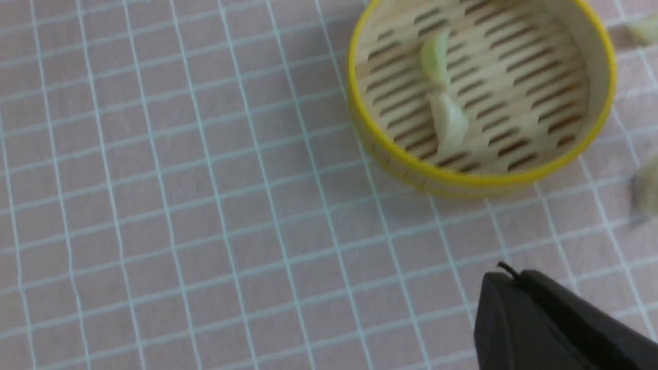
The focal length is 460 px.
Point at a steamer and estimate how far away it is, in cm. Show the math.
Pixel: (482, 177)
Edges: (347, 98), (613, 98)
Size in the image = 613 − 347 = 266 px
True size ≈ 21.2 cm
Distance = focal length × true size / size in the image = 460 × 21.2 / 266 = 36.7 cm
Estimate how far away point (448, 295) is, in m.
0.410
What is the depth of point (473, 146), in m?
0.406
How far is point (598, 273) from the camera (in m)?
0.411
